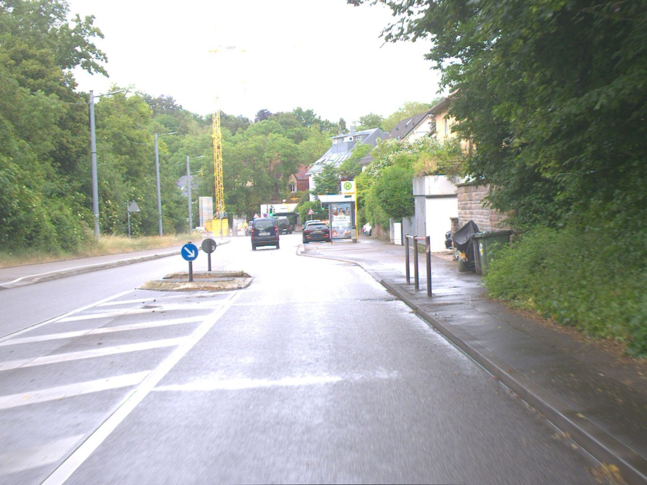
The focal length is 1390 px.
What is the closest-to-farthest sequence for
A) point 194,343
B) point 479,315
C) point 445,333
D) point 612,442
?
point 612,442, point 194,343, point 445,333, point 479,315

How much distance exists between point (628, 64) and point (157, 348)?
6471 millimetres

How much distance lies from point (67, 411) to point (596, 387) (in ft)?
14.2

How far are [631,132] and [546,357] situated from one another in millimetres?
4798

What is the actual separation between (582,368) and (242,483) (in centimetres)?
571

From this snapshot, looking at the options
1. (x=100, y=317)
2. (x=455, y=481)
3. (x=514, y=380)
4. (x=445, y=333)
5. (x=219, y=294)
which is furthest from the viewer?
(x=219, y=294)

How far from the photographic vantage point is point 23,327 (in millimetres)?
19843

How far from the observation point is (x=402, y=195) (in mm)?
68660

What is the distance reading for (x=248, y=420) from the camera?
10.5 meters

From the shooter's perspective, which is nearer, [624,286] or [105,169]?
[624,286]

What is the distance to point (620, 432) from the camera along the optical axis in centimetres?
927

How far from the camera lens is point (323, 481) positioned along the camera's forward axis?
8.17 m

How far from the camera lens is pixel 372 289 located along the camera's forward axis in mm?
29745

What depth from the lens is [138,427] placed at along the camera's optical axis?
10.3 m

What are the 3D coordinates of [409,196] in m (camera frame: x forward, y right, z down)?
(68.51, 4.22, -2.26)

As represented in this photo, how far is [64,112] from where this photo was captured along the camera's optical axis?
75.9 metres

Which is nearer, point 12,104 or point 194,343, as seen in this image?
point 194,343

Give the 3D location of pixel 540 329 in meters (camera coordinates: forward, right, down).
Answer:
(16.97, 2.67, 1.06)

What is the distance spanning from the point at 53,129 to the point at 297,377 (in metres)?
63.6

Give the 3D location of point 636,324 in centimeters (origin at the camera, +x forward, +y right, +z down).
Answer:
(1346, 305, 79)

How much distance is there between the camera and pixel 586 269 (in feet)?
57.0

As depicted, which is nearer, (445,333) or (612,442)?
(612,442)

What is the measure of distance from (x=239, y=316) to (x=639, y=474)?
1459cm
